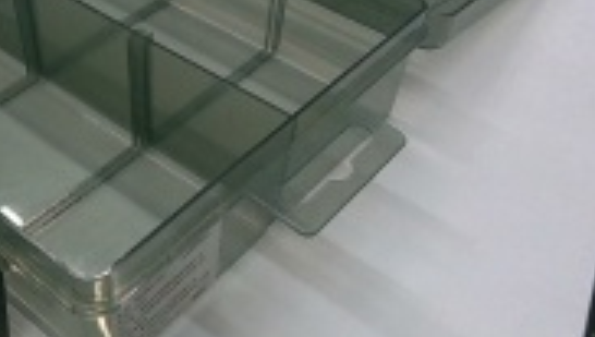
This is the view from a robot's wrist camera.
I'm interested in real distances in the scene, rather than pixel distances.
Query: Please give distance of the spot at pixel column 495, row 109 from the spot at pixel column 508, row 86. Tell me briefly.
Result: Roughly 1.4 cm in a straight line.
Query: How far is it from the spot at pixel column 76, row 83 over to the spot at pixel column 204, row 21? Tell me briefly.
Result: Around 6.1 cm.
Query: What depth would a depth sensor at the camera report for the spot at pixel column 102, row 309? Answer in a sentence.
Result: The spot at pixel column 102, row 309 sits about 12.9 cm away.
Query: What is the depth value of the spot at pixel column 495, row 109? Tell me briefly.
Result: 24.2 cm from the camera.
